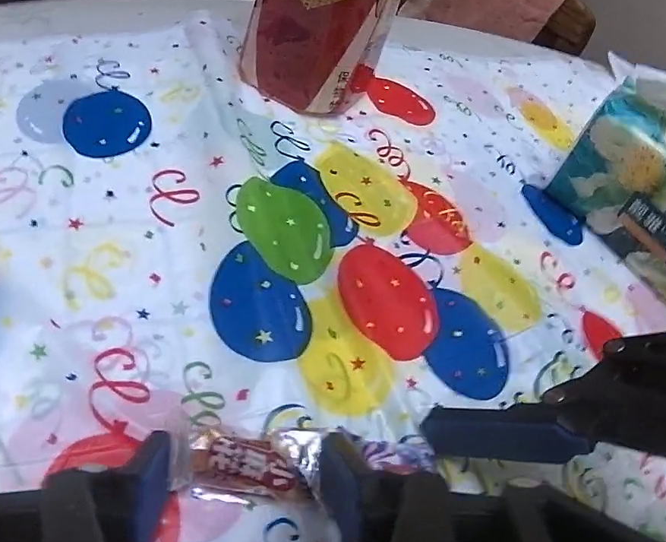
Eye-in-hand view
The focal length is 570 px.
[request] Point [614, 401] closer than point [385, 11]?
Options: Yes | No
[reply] Yes
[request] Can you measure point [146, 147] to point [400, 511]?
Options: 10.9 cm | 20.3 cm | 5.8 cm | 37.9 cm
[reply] 20.3 cm
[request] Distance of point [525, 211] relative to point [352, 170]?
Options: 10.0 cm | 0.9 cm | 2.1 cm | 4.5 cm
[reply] 10.0 cm
